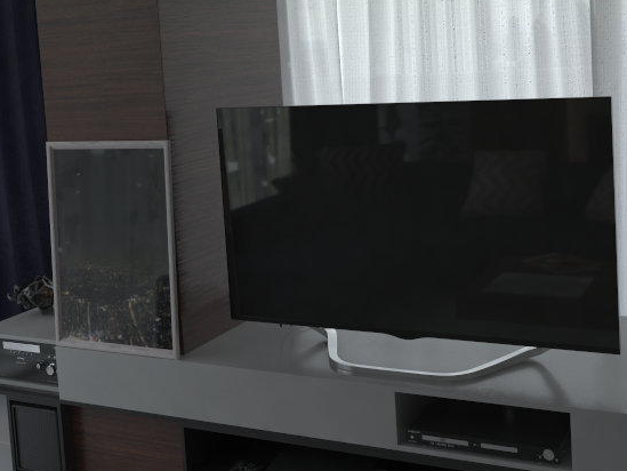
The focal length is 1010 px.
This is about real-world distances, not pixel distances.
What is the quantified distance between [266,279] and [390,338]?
0.45 m

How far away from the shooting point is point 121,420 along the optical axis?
3.48 metres

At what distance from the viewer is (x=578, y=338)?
288 cm

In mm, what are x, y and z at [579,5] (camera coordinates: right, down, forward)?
(1054, -912, 3990)

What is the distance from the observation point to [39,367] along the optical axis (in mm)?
3592

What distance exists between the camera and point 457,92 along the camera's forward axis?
4273mm

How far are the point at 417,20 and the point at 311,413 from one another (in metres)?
1.97

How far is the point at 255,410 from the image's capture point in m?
3.16

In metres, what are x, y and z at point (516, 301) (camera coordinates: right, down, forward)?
(0.57, 0.18, 2.93)

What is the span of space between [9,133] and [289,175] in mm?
2216

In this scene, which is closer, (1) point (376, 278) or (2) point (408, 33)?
(1) point (376, 278)

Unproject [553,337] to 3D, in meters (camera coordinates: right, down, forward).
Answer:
(0.67, 0.28, 2.91)

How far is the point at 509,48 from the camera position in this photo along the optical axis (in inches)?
164

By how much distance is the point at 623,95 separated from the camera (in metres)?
4.00

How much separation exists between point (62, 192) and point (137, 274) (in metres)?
0.40

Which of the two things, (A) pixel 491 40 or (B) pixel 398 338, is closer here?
(B) pixel 398 338

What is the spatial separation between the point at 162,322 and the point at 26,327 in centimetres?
73

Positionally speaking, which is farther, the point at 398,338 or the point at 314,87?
the point at 314,87

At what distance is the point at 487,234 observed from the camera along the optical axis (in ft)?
9.60

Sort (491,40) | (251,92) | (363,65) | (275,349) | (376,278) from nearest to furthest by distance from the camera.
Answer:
1. (376,278)
2. (275,349)
3. (251,92)
4. (491,40)
5. (363,65)

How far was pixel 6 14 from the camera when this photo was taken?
4.73m

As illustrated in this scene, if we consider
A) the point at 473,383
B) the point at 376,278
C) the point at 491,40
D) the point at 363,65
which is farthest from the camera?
the point at 363,65

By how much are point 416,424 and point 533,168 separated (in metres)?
0.80
